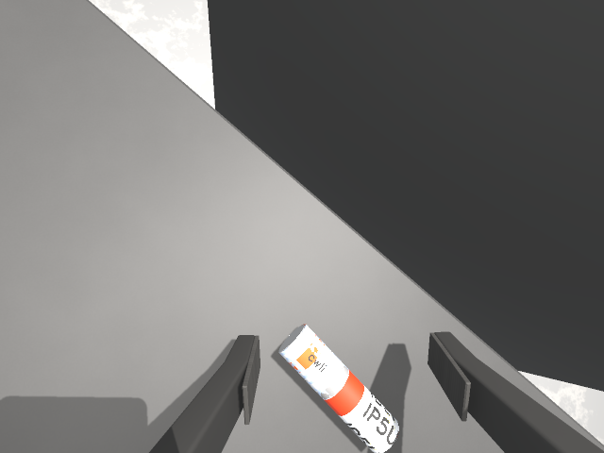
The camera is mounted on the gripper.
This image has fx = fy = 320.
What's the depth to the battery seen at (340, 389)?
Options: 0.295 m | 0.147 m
0.147 m
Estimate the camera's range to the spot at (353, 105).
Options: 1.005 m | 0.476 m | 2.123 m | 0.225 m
0.476 m
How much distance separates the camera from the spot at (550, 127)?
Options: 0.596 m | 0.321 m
0.321 m
